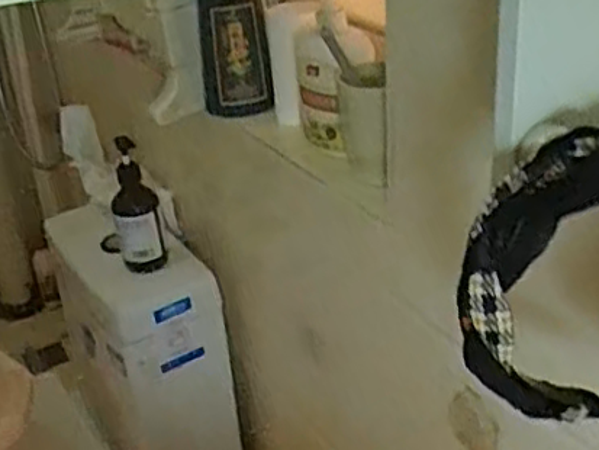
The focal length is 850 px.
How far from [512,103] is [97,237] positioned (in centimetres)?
87.1

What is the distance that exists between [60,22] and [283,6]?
334 mm

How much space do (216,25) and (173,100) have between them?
0.400 feet

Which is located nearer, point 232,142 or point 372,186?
point 372,186

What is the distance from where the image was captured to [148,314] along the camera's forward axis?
1098 mm

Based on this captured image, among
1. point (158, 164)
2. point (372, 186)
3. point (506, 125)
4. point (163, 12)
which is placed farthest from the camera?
point (158, 164)

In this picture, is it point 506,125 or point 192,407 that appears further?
point 192,407

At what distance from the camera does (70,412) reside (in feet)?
4.073

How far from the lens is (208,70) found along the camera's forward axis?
1.040 m

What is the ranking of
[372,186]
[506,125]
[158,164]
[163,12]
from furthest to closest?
[158,164]
[163,12]
[372,186]
[506,125]

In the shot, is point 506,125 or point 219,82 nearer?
point 506,125

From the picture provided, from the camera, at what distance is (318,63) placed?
86.5cm

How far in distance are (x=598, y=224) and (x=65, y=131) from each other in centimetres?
81.2

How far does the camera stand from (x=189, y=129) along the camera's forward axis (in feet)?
3.537

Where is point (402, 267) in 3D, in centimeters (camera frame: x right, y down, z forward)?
(10.1, 4.2, 83.5)

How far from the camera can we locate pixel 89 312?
3.740 ft

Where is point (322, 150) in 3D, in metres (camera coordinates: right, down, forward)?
(0.025, -0.079, 0.901)

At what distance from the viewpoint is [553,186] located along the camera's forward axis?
1.249 feet

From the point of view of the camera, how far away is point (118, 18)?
3.608ft

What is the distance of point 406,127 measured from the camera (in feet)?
2.452

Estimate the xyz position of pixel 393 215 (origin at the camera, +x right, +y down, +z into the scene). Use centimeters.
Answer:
(9.2, -0.9, 83.0)

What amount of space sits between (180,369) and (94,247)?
0.209 metres

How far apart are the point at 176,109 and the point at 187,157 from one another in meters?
0.087
